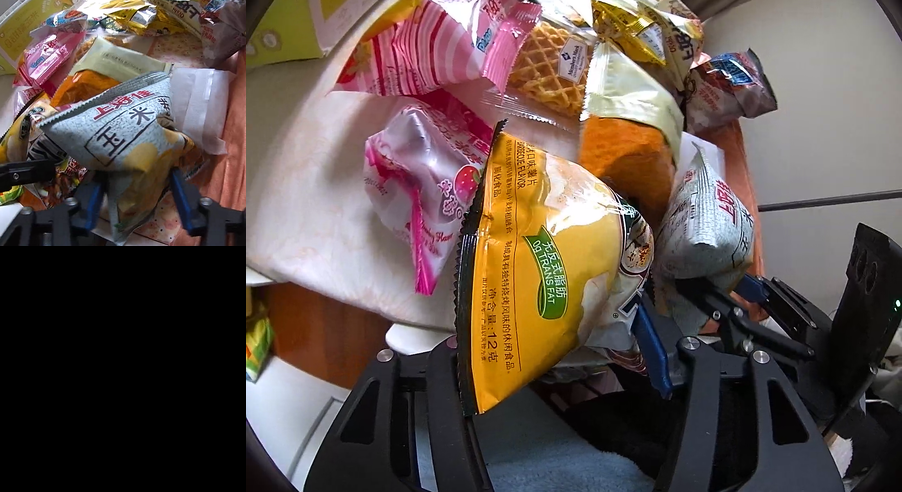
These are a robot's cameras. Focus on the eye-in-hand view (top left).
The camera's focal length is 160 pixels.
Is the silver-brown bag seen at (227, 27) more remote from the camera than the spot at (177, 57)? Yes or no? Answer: No.
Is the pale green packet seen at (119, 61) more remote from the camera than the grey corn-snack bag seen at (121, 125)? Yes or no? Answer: Yes.
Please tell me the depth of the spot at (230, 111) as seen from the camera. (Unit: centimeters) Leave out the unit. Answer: 12.0
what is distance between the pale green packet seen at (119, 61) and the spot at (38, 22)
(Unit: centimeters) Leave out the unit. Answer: 27.8
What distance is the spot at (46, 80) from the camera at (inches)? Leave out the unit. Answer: 7.4
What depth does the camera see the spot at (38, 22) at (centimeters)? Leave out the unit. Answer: 25.7
